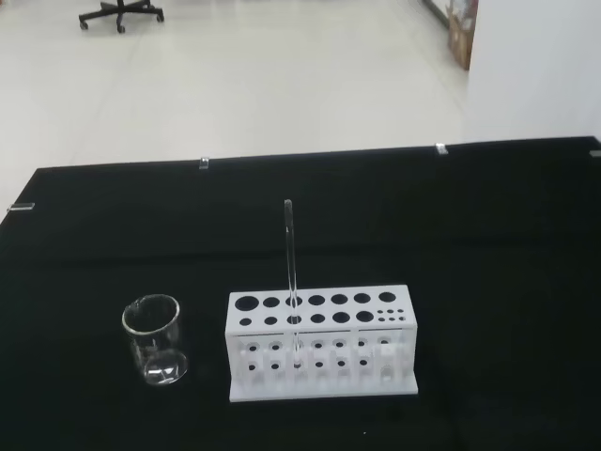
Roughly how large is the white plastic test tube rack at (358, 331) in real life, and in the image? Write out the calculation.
True size: about 22.5 cm
Edge pixels: (228, 347), (415, 339)
Apparent size = sqrt((415 - 228)^2 + (347 - 339)^2) = 187 px
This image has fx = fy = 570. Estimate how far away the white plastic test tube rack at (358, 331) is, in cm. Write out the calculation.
Distance = focal length * true size / apparent size = 570 * 22.5 / 187 = 68.6 cm
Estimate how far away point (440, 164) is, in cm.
115.9
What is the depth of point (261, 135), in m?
2.889
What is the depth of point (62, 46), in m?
4.109
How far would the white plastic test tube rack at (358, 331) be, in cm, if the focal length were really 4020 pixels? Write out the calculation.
Distance = focal length * true size / apparent size = 4020 * 22.5 / 187 = 483.7 cm
